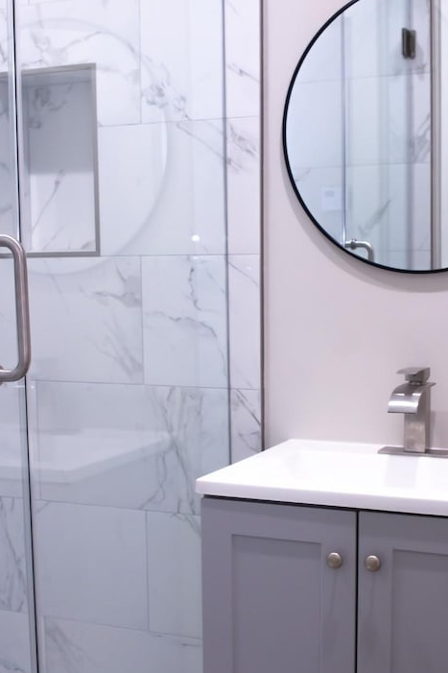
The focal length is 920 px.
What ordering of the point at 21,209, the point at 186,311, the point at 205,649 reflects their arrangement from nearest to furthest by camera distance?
the point at 21,209, the point at 205,649, the point at 186,311

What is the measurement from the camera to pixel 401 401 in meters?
1.92

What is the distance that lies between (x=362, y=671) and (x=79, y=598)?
0.54m

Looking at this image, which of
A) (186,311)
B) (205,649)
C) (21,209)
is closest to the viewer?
(21,209)

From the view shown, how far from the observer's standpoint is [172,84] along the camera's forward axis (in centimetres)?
204

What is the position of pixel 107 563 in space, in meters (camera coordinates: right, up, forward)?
(-0.23, -0.44, 1.77)

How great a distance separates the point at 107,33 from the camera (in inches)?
70.0

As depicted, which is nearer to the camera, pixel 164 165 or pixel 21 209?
pixel 21 209

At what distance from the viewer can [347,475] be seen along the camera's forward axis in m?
2.02

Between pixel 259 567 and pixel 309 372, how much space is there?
60 cm

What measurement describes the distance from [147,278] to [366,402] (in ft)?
2.00

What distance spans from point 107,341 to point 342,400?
67 cm

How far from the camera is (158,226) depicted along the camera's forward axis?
200cm

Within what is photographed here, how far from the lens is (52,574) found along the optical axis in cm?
158

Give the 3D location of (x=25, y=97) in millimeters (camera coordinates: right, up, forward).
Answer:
(-318, 382, 1490)

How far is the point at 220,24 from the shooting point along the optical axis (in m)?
2.24

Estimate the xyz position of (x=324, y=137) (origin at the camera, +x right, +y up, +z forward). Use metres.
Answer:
(0.24, 0.46, 2.16)

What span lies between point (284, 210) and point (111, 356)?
667 millimetres

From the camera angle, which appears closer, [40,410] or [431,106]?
[40,410]

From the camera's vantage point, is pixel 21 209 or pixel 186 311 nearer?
pixel 21 209

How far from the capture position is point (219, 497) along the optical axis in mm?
1779

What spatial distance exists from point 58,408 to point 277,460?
602 millimetres

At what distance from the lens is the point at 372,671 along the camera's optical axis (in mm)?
1657
